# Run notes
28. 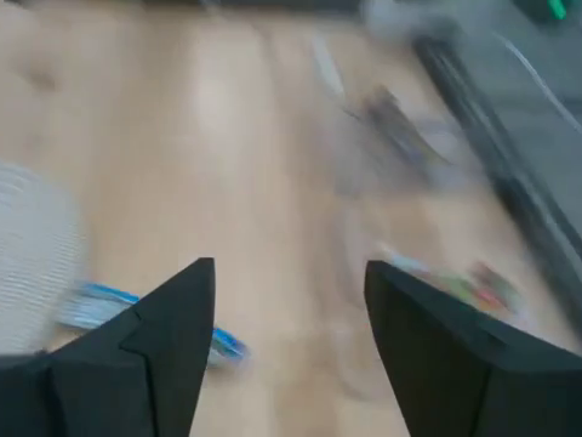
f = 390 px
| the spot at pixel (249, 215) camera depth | 36.3cm |
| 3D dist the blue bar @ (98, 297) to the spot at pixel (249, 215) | 14.9cm |
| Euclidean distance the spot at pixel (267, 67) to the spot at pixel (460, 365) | 48.7cm |
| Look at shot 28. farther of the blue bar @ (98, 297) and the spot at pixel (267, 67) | the spot at pixel (267, 67) |
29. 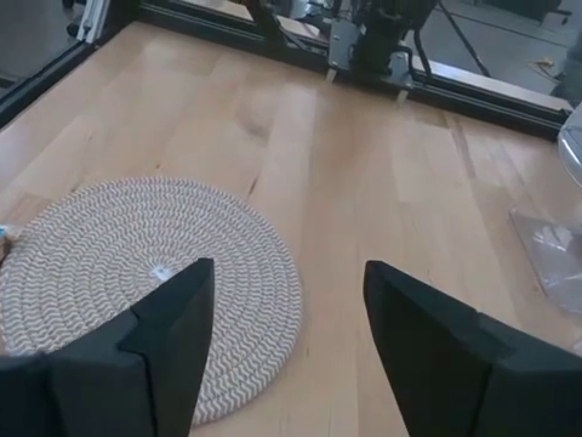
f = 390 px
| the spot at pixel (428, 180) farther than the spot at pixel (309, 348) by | 18.9cm |
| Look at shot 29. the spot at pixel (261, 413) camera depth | 22.6cm |
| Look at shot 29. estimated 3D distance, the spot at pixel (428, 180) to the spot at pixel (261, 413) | 32.3cm |
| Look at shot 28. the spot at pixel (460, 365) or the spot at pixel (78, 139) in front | the spot at pixel (460, 365) |
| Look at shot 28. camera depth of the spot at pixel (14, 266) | 27.6cm |
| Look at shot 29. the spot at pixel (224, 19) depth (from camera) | 57.8cm |
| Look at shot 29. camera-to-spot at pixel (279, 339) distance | 25.6cm |
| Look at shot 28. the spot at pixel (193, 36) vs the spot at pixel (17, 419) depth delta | 47.1cm |
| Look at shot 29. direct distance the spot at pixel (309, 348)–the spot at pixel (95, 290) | 14.4cm |
